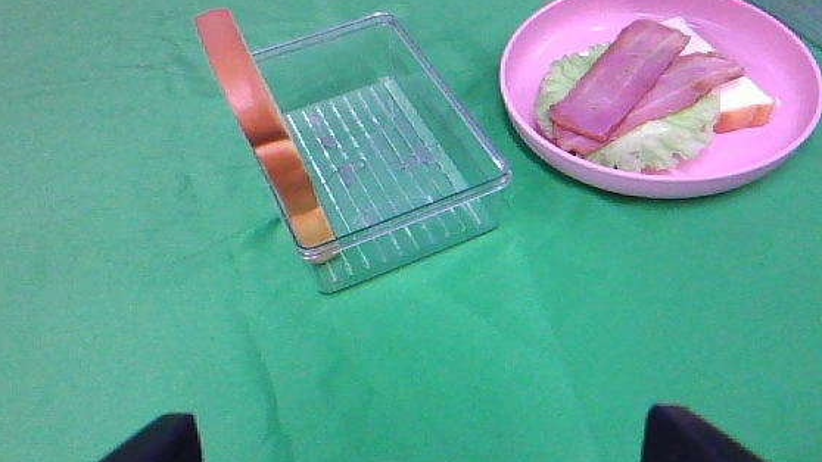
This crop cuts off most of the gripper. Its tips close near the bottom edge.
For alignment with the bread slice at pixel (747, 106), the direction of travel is right.
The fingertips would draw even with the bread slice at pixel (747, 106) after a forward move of 38.4 cm.
